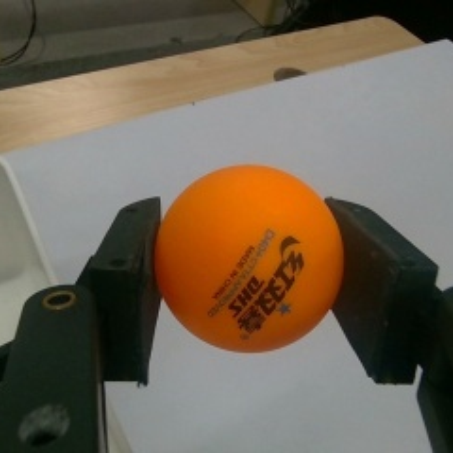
> Please report the distance between the lens and the orange ball.
A) 8.2 centimeters B) 5.1 centimeters C) 3.2 centimeters
A) 8.2 centimeters
> Let's figure out how wide the orange ball is.
A) 6.8 centimeters B) 4.1 centimeters C) 11.2 centimeters D) 18.5 centimeters
B) 4.1 centimeters
